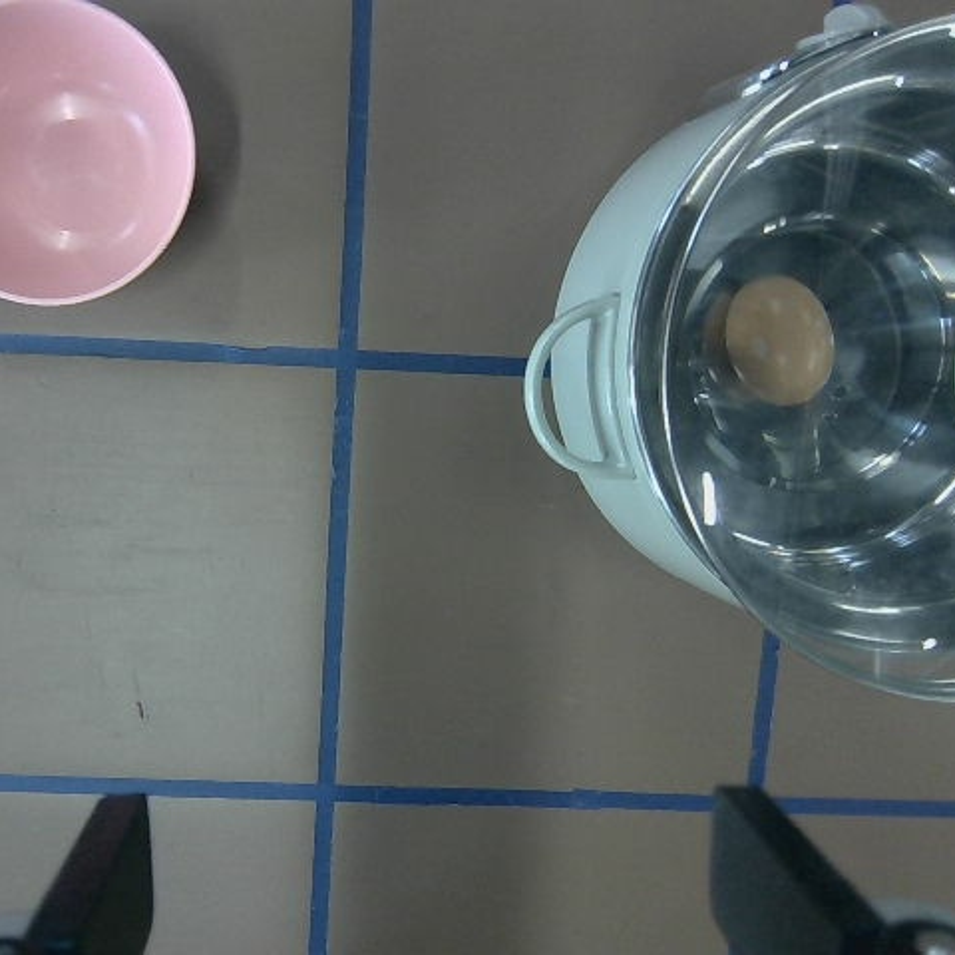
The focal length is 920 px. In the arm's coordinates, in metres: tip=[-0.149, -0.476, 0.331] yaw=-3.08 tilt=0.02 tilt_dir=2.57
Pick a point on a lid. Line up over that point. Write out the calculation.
Lid: at (812, 287)
Going straight down, the gripper lands at: (365, 515)
Gap right in the image: about 0.212 m
Gap up in the image: about 0.115 m
Image right, in the arm's axes = (cos(yaw), sin(yaw)) = (cos(-3.08), sin(-3.08)) = (-0.998, -0.062)
Image up, in the arm's axes = (-sin(yaw), cos(yaw)) = (0.062, -0.998)
Move = gap right * image right + gap up * image up = 0.212 * (-0.998, -0.062) + 0.115 * (0.062, -0.998) = (-0.204, -0.128) m
Goal = tip + move = (-0.149, -0.476) + (-0.204, -0.128) = (-0.353, -0.604) m
Length of the move = sqrt((-0.204)^2 + (-0.128)^2) = 0.241 m
Lined up to begin with (within 0.02 m)? 0.241 >= 0.02, so no
